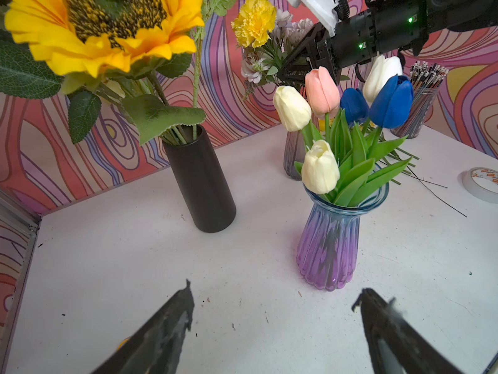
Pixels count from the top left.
Looking down the gripper's axis, the fingertips are behind the purple vase at 327,250 by 165 mm.
The side offset from the fingertips to the purple vase at 327,250 works out to 77 mm to the right.
Seen from the wrist camera, the black vase at 192,159 is offset from the fingertips by 133 mm to the left.
